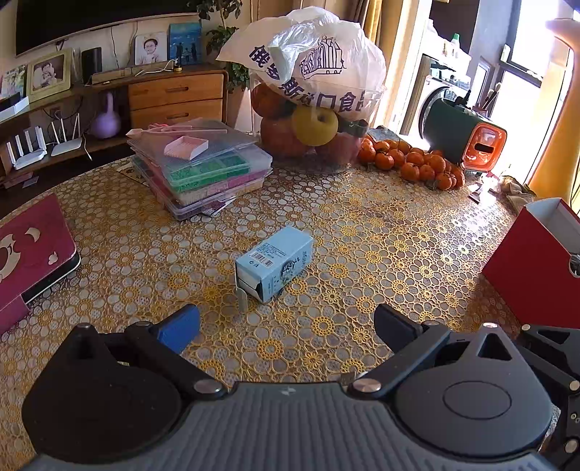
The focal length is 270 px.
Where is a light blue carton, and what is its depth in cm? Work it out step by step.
Position in the image: (274, 261)
Edges: (238, 289), (312, 239)
Span in the image = sqrt((312 - 238)^2 + (289 - 239)^2) = 89 px
Actual span ≈ 8.0 cm
Depth = focal length * actual span / span in the image = 270 * 8.0 / 89 = 24.3 cm
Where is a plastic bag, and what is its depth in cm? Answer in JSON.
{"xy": [329, 60], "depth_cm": 27.7}
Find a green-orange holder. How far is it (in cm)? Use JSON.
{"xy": [467, 137], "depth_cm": 45.2}
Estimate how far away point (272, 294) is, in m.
0.229
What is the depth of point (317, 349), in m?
0.202
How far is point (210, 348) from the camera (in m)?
0.191
